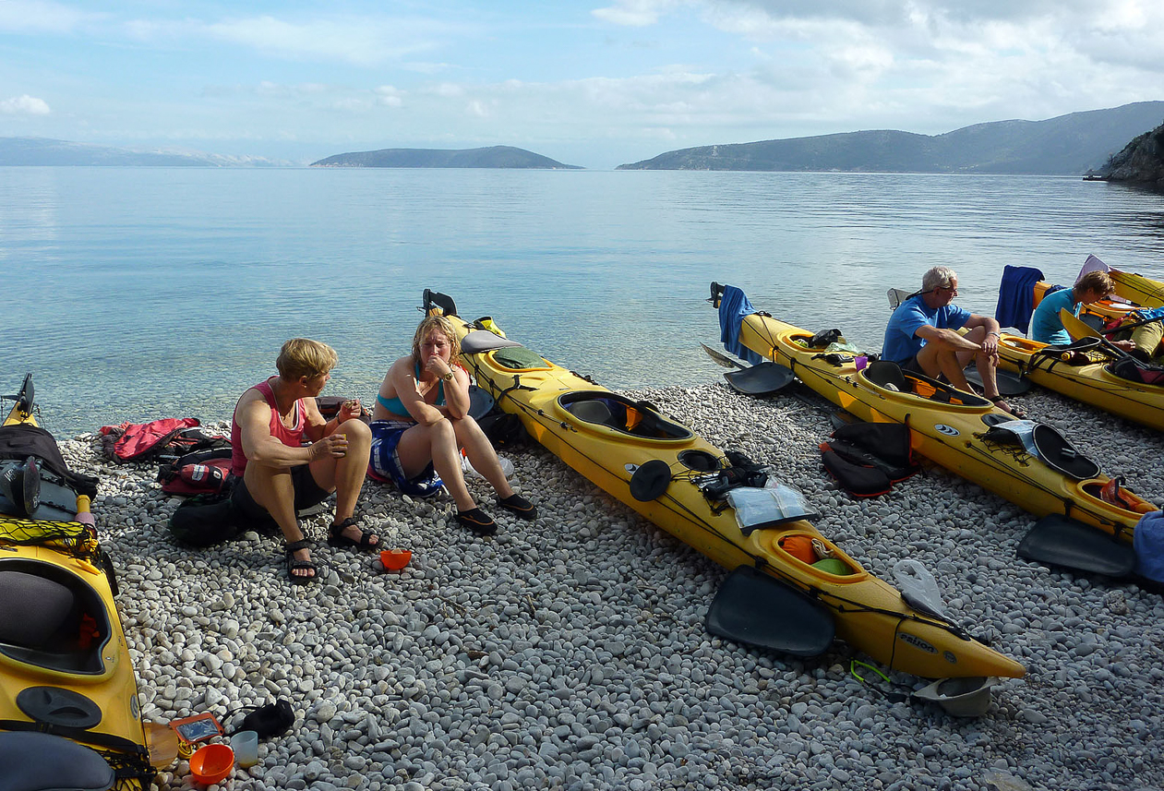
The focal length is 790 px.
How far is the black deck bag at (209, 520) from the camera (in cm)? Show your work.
Endpoints: (169, 524), (249, 524)
Physical span: about 41.0 cm
Apparent span = 249 - 169 = 80 px
Distance = focal length * physical span / apparent span = 790 * 41.0 / 80 = 404.9 cm
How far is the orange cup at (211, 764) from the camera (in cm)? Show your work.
Endpoints: (189, 763), (233, 763)
Physical span: about 14.8 cm
Apparent span = 233 - 189 = 44 px
Distance = focal length * physical span / apparent span = 790 * 14.8 / 44 = 265.7 cm
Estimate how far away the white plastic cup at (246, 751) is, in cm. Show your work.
Endpoints: (244, 730), (244, 768)
Physical span: about 13.2 cm
Apparent span = 768 - 730 = 38 px
Distance = focal length * physical span / apparent span = 790 * 13.2 / 38 = 274.4 cm
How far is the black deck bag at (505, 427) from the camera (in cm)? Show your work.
Endpoints: (493, 411), (514, 445)
Physical span: about 28.8 cm
Apparent span = sqrt((514 - 493)^2 + (445 - 411)^2) = 40 px
Distance = focal length * physical span / apparent span = 790 * 28.8 / 40 = 568.8 cm
